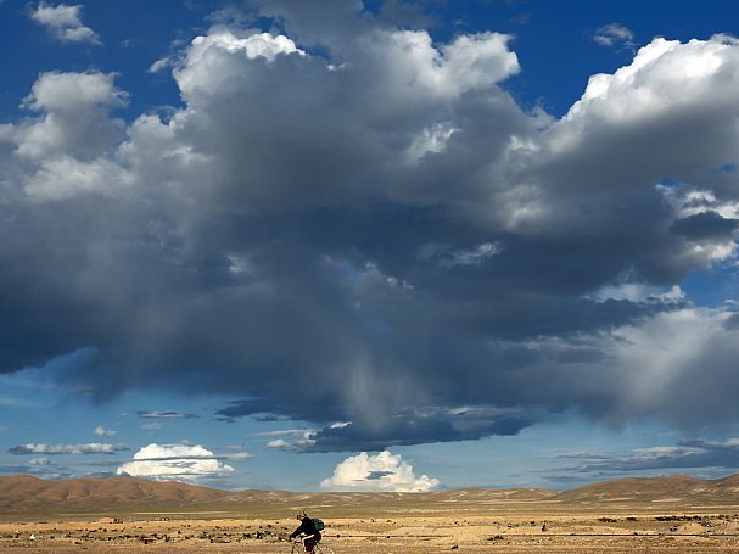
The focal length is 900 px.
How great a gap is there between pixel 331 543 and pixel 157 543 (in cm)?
1287

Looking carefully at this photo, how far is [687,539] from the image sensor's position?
57.1m

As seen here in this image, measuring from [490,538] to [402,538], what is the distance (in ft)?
24.3

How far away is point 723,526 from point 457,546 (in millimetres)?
33967

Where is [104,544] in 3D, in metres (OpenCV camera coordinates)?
(-18.67, 18.89, 63.11)

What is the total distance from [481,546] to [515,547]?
2498mm

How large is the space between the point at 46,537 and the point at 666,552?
2155 inches

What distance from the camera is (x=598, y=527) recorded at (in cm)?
7653

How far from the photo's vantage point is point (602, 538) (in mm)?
60058

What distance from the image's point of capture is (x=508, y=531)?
71100mm

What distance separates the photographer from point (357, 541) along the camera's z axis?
62.3 metres

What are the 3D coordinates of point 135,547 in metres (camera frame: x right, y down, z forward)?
(-15.26, 17.70, 58.55)

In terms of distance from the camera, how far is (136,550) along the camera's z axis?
54.2m

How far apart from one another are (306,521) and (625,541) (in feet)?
89.2

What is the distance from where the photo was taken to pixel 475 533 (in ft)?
219

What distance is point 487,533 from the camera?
6646 centimetres

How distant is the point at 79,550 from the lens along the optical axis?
181 feet

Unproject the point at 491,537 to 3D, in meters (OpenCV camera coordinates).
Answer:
(8.41, 18.03, 61.58)
